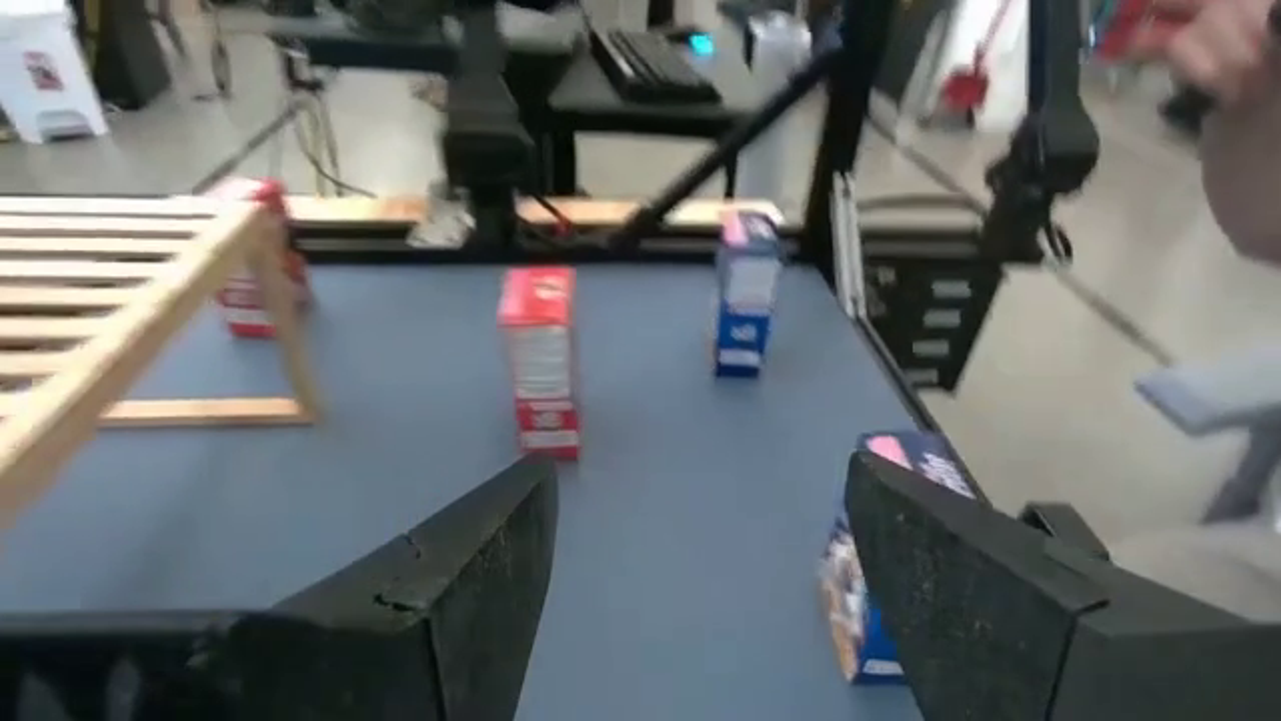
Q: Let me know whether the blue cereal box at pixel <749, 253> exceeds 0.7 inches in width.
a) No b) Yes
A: b
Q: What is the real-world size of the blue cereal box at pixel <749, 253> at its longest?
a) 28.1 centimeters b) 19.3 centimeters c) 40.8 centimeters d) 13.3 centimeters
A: d
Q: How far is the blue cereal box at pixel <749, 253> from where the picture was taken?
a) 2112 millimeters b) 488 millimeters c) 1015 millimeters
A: b
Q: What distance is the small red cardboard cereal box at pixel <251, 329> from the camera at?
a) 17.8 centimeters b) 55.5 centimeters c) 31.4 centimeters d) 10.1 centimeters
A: b
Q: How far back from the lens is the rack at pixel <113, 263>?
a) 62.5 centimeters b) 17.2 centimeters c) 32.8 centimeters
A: c
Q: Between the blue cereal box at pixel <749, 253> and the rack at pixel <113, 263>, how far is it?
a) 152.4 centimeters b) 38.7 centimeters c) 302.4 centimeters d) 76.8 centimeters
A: b
